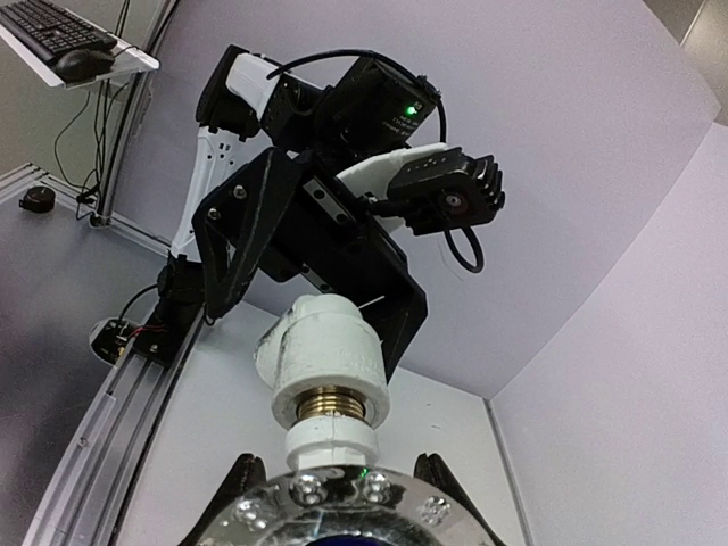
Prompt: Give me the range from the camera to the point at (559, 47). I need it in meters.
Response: ~0.577 m.

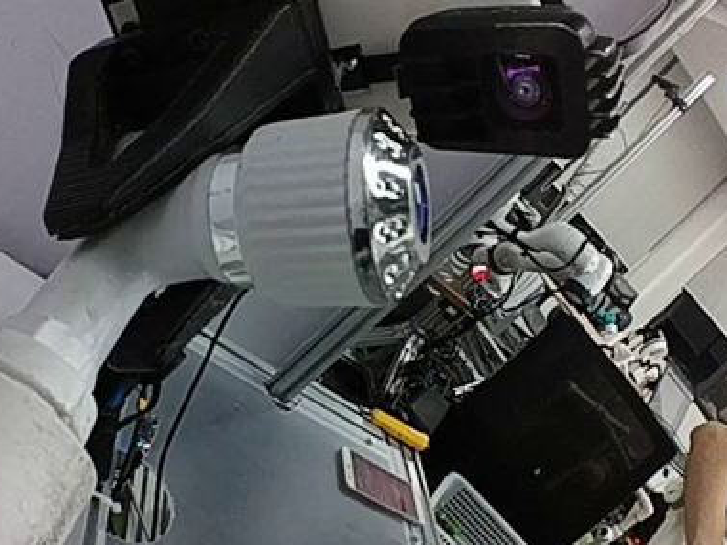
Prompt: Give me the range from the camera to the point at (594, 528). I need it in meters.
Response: ~1.508 m.

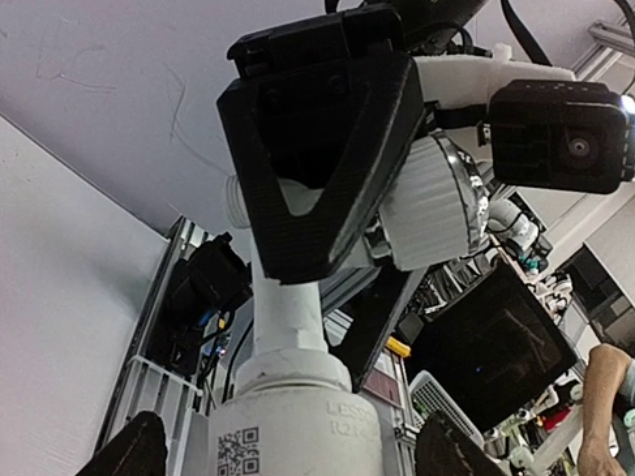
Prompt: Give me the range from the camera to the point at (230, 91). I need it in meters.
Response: ~0.138 m.

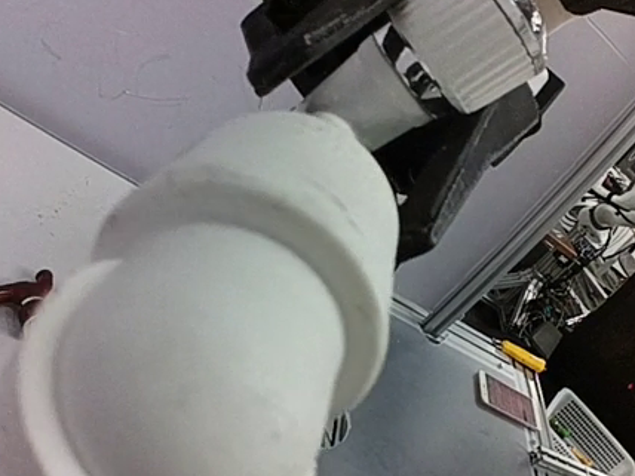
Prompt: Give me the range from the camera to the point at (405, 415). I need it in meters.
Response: ~0.660 m.

